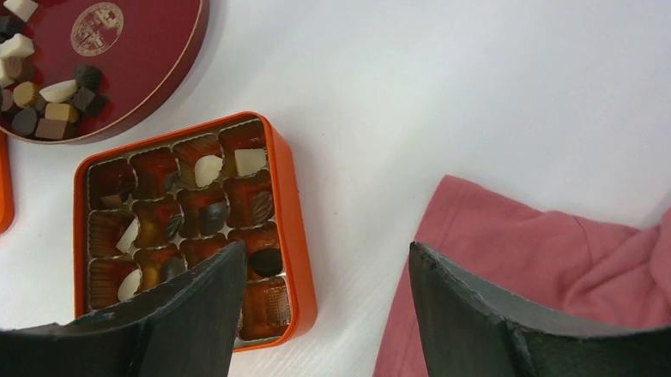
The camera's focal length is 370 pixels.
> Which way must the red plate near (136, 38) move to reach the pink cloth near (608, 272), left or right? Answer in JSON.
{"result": "right"}
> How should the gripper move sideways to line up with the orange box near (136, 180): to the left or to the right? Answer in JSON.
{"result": "left"}
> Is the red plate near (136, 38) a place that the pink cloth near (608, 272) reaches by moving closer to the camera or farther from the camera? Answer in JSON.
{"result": "farther"}
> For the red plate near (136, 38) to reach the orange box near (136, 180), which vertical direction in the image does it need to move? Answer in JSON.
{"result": "down"}
